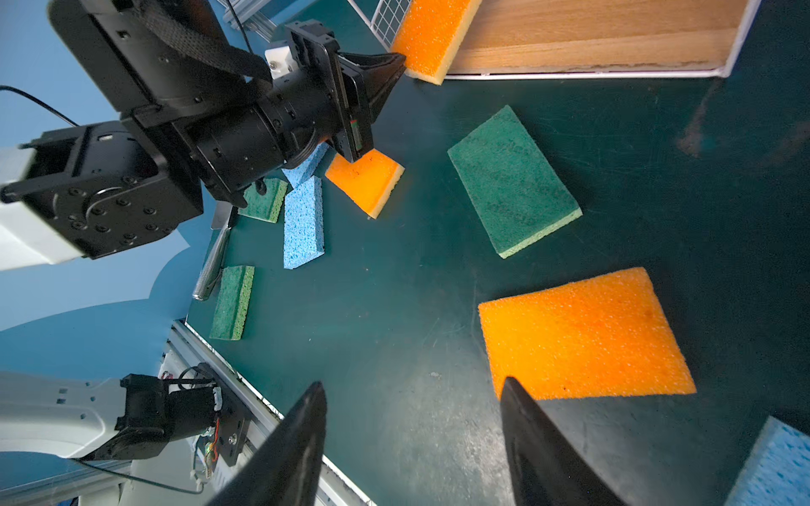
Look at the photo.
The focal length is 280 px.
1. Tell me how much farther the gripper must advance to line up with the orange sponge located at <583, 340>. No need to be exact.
8 cm
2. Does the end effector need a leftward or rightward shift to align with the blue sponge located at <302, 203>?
left
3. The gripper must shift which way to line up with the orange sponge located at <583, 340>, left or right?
right
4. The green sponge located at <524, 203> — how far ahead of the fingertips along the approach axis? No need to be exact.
16 cm
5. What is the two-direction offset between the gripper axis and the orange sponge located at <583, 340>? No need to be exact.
right 12 cm, then down 6 cm
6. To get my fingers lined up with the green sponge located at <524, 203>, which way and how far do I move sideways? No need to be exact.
right 10 cm
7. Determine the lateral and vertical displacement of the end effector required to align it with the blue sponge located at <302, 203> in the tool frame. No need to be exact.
left 17 cm, then down 6 cm
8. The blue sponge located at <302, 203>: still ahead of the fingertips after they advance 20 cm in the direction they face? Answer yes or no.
yes
